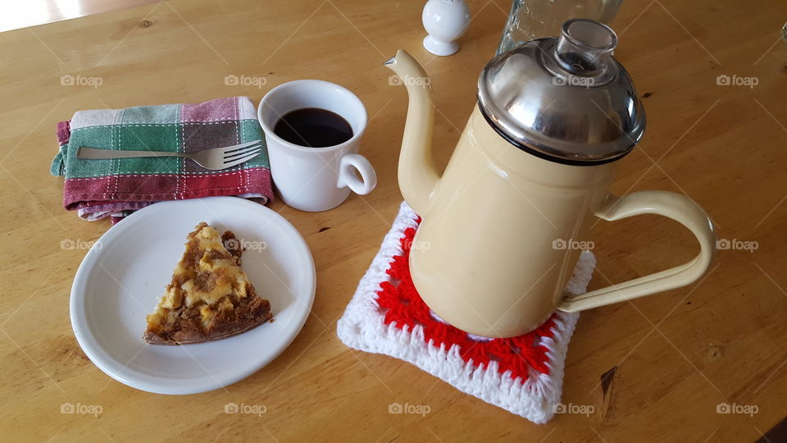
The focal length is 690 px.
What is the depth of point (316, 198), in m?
0.619
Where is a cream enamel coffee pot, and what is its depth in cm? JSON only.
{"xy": [530, 184], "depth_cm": 42.8}
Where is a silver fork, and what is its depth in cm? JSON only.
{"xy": [201, 157], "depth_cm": 63.5}
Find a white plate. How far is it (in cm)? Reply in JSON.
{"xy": [146, 277], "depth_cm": 56.3}
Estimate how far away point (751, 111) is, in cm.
79.8
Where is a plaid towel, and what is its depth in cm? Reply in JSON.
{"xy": [158, 172], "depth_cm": 61.6}
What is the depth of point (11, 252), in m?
0.572
